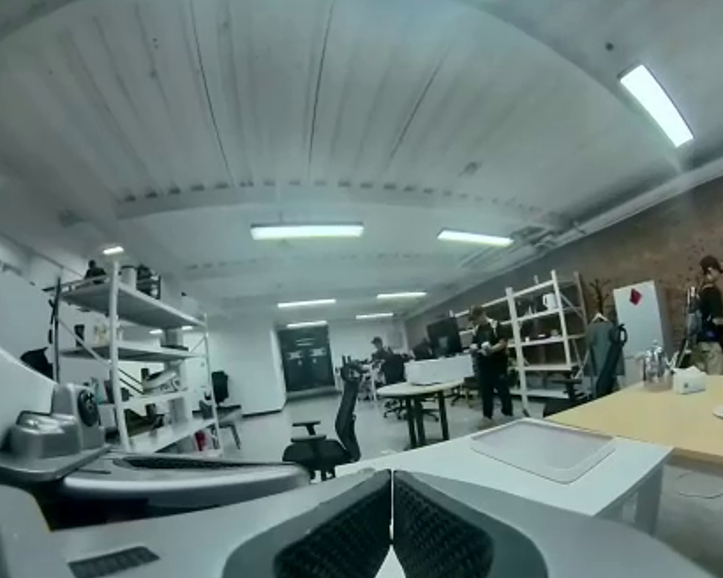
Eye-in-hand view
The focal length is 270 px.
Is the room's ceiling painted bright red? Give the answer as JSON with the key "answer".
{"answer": "no"}
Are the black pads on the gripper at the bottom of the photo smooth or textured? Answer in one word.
Textured
Which has more distance from the camera: point (238, 185) or the tray near (544, 450)?
point (238, 185)
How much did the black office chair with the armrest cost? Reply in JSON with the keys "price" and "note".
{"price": null, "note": "The photo can't show what the chair cost."}
